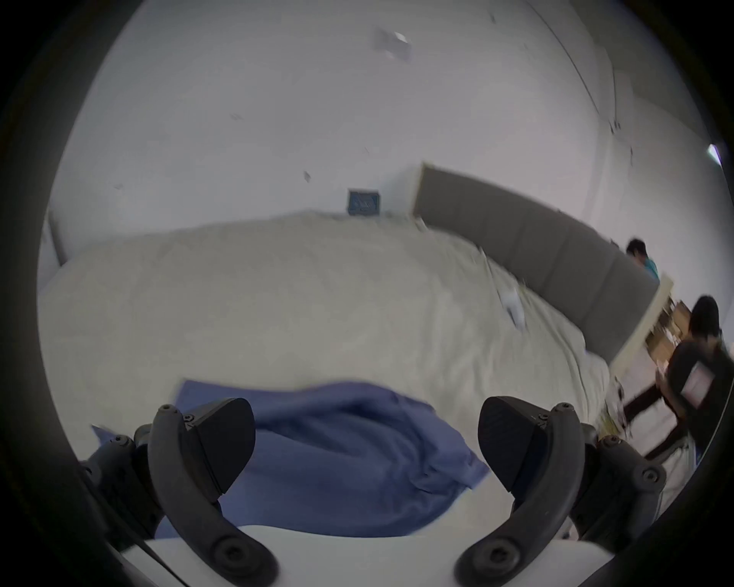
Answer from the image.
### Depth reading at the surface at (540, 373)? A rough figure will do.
38 cm

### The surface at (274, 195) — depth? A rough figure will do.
87 cm

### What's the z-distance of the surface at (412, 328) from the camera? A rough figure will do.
44 cm

